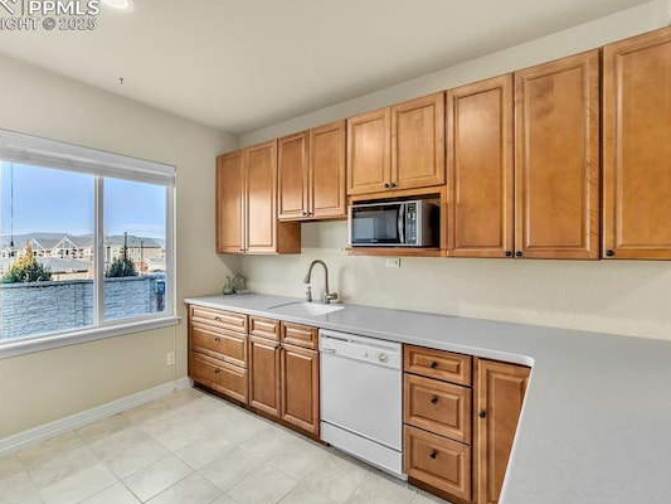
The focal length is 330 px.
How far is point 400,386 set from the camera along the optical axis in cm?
193

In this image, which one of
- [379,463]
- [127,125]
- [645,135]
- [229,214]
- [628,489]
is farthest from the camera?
[229,214]

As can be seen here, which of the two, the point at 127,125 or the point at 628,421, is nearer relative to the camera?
the point at 628,421

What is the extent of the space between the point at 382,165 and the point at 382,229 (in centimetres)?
47

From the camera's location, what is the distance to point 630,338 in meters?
1.73

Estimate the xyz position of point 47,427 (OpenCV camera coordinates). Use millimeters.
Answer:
(-2101, 1285, 2475)

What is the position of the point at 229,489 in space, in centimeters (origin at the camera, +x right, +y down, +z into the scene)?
(-61, 139, 194)

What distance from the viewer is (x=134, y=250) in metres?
3.11

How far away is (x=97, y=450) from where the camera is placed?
2323mm

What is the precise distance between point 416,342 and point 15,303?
110 inches

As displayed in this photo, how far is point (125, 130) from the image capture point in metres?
2.95

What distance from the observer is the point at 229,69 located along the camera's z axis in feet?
8.00

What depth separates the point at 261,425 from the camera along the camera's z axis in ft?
8.71

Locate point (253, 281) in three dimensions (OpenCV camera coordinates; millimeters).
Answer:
(-923, 339, 3793)

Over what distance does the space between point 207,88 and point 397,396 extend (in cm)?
271

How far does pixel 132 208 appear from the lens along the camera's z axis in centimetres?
310

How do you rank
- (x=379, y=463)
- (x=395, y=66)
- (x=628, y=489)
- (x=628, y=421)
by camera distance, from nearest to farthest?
(x=628, y=489) → (x=628, y=421) → (x=379, y=463) → (x=395, y=66)

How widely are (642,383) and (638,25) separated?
1880mm

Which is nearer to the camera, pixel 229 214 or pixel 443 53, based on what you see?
pixel 443 53

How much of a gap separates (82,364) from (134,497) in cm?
127

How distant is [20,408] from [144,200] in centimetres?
181

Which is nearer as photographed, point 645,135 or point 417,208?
point 645,135

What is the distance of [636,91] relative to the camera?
1.52 meters
